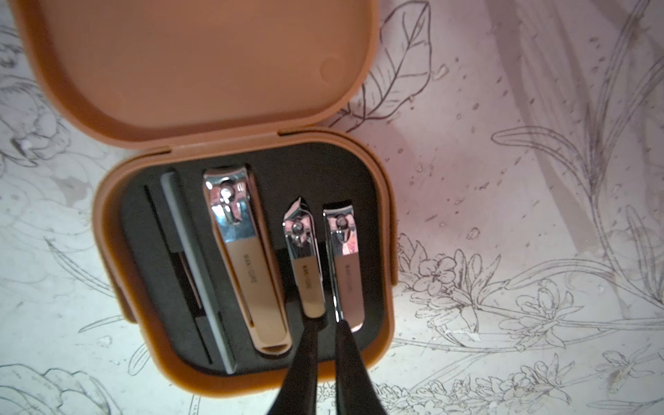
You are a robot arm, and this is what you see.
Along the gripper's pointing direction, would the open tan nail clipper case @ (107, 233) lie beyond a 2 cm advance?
No
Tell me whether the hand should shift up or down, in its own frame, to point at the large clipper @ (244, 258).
Up
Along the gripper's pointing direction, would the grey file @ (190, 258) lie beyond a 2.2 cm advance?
No
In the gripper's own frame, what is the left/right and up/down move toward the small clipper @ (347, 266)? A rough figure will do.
Right 0.01 m and up 0.02 m
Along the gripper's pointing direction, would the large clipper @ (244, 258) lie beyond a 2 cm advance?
No
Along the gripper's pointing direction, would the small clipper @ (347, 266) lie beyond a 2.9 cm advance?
No
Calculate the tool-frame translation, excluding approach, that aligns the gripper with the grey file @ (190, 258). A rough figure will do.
Left 0.05 m and up 0.03 m
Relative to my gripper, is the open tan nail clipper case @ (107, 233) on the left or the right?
Left
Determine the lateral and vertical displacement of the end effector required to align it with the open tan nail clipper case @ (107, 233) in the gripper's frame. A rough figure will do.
Left 0.08 m and up 0.04 m
